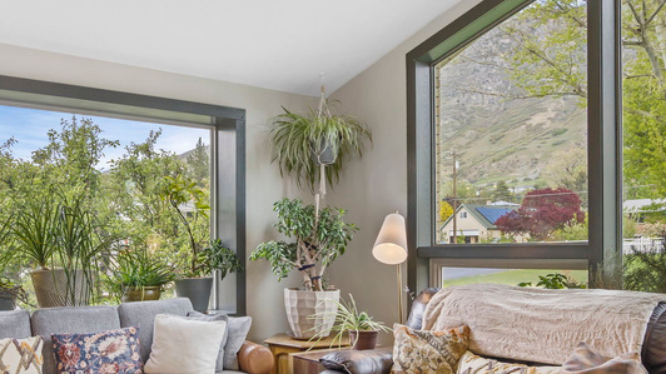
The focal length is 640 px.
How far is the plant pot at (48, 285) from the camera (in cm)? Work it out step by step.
Edge pixels: (48, 268), (48, 307)
Real size ≈ 25.0 cm
Size in pixels = 307 - 268 = 39 px
Depth = focal length × real size / size in pixels = 640 × 25.0 / 39 = 410.3 cm
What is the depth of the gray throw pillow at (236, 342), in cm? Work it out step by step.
Edge pixels: (240, 316), (232, 370)
Real size ≈ 34.6 cm
Size in pixels = √((240 - 232)² + (370 - 316)²) = 55 px
Depth = focal length × real size / size in pixels = 640 × 34.6 / 55 = 402.6 cm
